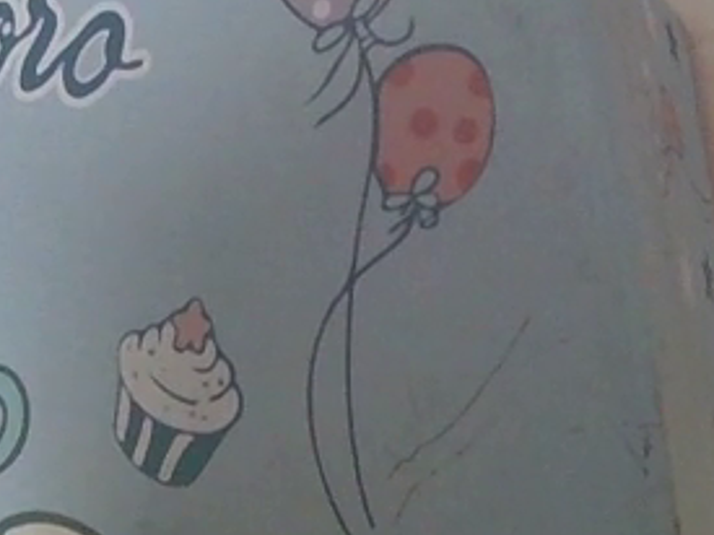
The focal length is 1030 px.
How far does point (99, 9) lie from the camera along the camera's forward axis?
98mm

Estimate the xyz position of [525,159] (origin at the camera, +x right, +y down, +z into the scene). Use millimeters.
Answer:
(13, -8, 79)

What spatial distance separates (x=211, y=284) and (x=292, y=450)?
16mm

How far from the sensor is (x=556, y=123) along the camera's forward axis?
0.255 ft

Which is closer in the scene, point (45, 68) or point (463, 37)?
point (463, 37)

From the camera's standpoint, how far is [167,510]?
0.094 meters

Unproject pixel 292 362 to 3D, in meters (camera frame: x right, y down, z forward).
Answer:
(-0.005, 0.008, 0.088)

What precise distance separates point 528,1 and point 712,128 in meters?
0.076

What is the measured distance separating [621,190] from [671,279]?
14 mm

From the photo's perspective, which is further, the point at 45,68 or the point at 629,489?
the point at 45,68

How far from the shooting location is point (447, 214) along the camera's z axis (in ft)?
0.268

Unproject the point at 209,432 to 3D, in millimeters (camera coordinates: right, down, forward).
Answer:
(-13, 15, 92)

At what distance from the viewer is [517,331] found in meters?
0.079

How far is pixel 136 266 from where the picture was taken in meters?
0.096

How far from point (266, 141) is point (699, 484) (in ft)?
0.155

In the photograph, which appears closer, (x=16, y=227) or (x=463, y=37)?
(x=463, y=37)

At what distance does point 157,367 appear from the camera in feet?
0.311

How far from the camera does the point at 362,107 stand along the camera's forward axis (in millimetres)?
85

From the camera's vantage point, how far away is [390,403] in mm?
84

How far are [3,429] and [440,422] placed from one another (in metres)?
0.047
